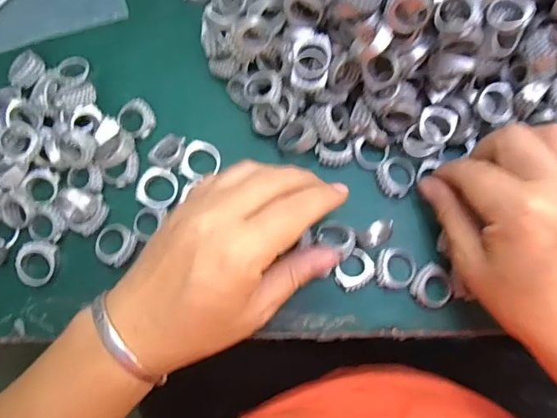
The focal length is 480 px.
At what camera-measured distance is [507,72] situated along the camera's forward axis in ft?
0.95

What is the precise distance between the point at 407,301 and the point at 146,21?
0.26 m

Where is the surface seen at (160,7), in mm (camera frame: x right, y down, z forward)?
(-85, -145, 332)

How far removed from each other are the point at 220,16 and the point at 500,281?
218mm

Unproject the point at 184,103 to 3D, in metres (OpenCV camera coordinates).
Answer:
(-0.065, -0.074, 0.325)

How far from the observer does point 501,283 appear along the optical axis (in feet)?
0.78

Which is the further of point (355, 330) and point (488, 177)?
point (355, 330)

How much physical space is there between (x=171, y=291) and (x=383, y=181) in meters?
0.15

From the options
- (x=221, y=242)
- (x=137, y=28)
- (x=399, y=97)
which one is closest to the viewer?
(x=221, y=242)

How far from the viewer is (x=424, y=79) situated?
293mm

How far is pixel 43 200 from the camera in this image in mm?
305

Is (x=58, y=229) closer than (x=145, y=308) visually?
No

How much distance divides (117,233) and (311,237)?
120mm

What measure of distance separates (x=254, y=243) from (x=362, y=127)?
0.382ft

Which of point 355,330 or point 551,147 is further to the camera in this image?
point 355,330

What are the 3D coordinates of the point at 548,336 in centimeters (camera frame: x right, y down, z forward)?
(13.0, 6.1, 23.3)

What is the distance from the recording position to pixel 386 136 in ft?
1.00

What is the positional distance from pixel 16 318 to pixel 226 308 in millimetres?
153

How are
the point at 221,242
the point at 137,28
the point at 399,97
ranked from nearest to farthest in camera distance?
the point at 221,242 < the point at 399,97 < the point at 137,28

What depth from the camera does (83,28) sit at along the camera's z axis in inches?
12.79

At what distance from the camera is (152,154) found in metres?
0.30

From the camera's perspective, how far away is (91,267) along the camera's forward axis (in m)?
0.30

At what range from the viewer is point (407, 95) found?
0.963 ft
